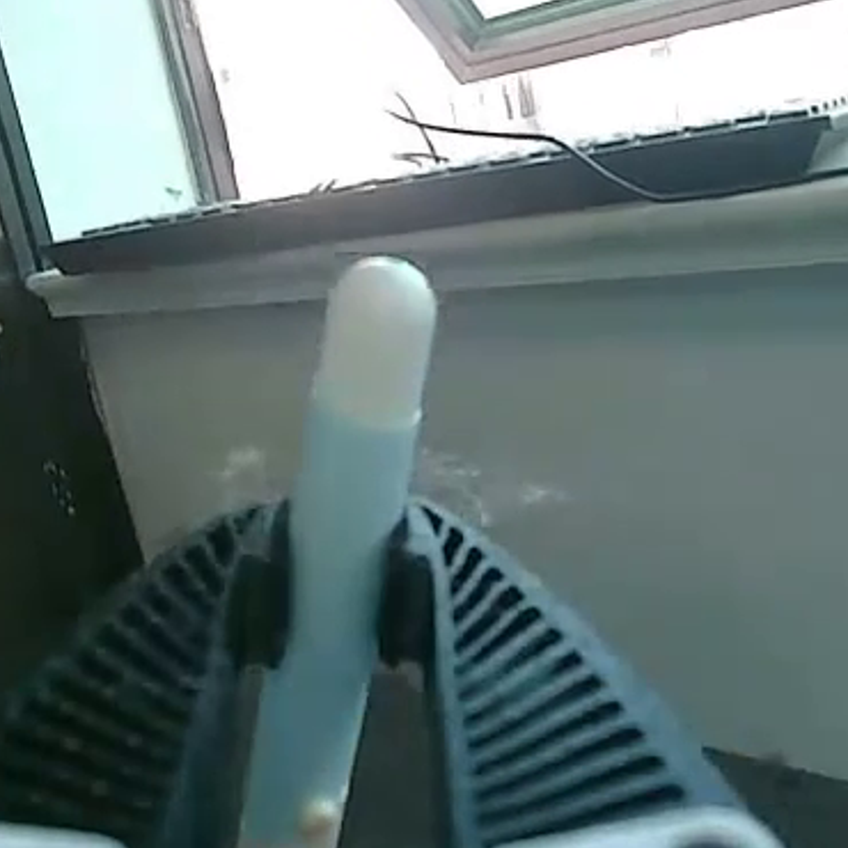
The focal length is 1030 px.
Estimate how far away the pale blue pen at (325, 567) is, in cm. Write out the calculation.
True size: about 1.1 cm
Edges: (289, 561), (381, 578)
Apparent size = sqrt((381 - 289)^2 + (578 - 561)^2) = 94 px
Distance = focal length * true size / apparent size = 1030 * 1.1 / 94 = 12.1 cm
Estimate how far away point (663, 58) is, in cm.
106.0
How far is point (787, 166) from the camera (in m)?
0.392
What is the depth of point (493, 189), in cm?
47.5
